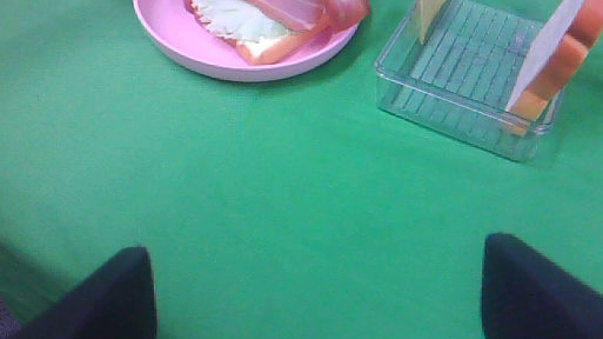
Question: Please report the distance between the fingertips and the plate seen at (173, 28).
A. 198 millimetres
B. 429 millimetres
Answer: B.

